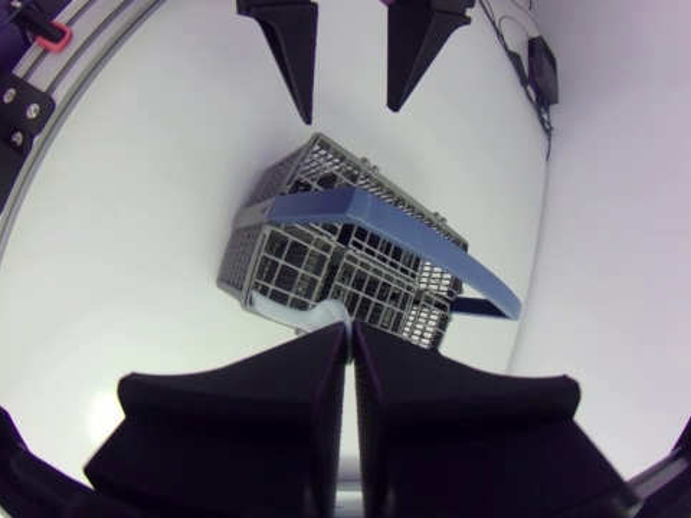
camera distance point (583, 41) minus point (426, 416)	69.6cm
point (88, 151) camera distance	23.5cm
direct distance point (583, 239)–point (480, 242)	31.4cm
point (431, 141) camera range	49.1cm
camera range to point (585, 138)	68.2cm
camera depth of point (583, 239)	62.1cm
